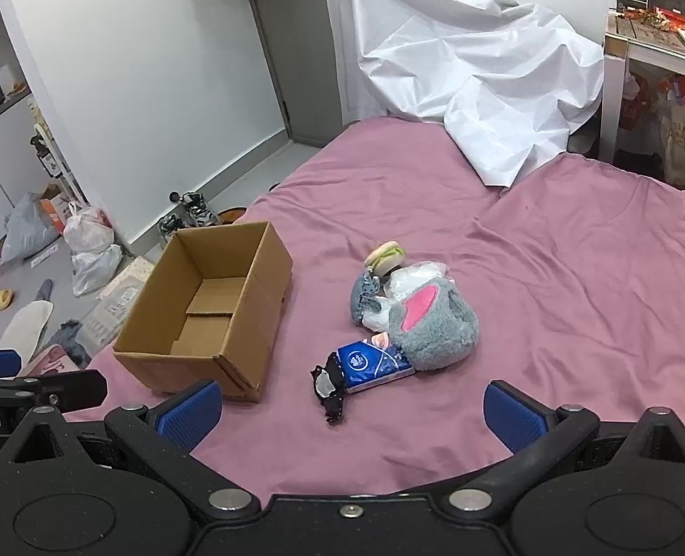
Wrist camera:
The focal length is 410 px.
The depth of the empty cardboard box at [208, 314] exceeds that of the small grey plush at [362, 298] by 9cm.
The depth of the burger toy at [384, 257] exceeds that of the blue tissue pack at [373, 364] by 7cm.
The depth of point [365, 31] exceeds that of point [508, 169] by 19cm.
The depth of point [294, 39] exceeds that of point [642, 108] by 80cm.
